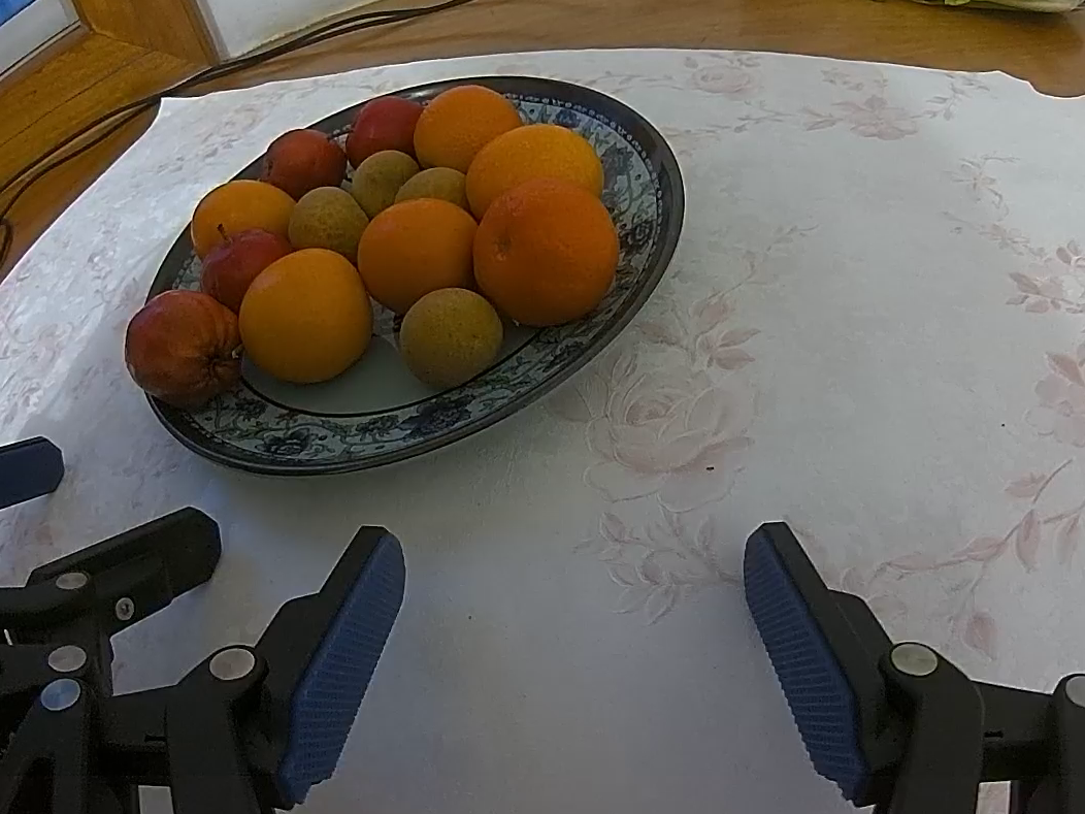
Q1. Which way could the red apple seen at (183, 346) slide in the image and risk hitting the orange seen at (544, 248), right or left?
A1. Right.

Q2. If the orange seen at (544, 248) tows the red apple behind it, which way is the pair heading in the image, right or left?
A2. Right.

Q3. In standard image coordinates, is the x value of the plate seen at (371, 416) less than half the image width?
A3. Yes.

